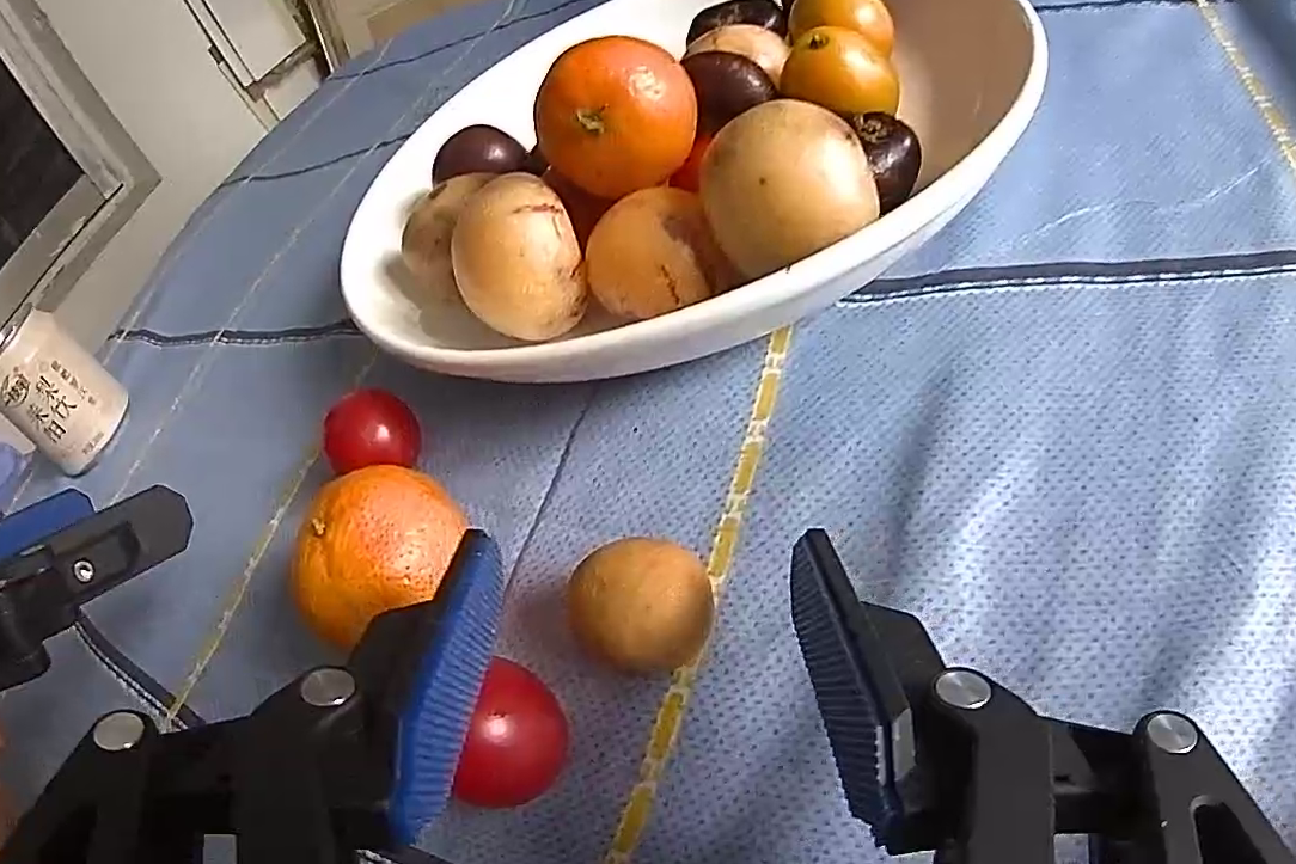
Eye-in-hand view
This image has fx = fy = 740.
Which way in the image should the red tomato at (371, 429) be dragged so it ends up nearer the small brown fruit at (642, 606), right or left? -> Right
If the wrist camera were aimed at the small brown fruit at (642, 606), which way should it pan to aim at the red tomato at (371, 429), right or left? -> Left
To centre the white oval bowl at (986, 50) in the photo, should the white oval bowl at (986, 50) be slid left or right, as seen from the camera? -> Left
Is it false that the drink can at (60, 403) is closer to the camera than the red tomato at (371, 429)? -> Yes
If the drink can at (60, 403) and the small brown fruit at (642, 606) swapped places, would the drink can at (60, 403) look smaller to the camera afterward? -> No
